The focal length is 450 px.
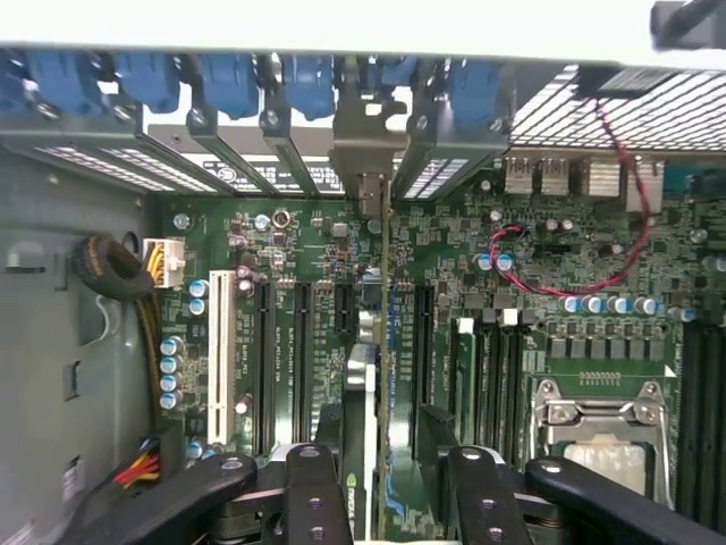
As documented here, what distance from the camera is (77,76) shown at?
4.23 inches

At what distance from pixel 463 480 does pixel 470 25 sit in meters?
0.089

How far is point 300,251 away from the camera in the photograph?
23.2 cm

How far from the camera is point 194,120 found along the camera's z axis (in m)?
0.121

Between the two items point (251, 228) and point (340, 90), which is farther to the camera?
point (251, 228)

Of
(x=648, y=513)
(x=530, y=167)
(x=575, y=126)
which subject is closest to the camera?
(x=648, y=513)

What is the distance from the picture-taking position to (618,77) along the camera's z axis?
3.70 inches

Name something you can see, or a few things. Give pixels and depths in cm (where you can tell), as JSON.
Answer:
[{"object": "motherboard", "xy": [306, 250], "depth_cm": 23.2}, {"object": "blue slot latches", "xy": [306, 85], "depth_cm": 10.8}, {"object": "gpu", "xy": [386, 341]}]

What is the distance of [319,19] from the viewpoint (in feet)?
0.262

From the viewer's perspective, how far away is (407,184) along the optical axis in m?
0.185

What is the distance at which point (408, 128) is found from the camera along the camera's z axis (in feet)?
0.399

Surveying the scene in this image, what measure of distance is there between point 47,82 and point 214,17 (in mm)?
58

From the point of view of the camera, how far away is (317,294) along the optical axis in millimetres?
232

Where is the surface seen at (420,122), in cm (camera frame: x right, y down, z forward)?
(1.6, -4.2, 12.1)

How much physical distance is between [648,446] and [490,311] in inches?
4.56

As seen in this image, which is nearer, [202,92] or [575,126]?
[202,92]

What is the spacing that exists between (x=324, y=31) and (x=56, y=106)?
0.085m

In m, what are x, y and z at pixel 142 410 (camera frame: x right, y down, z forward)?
(-0.112, 0.068, 0.227)
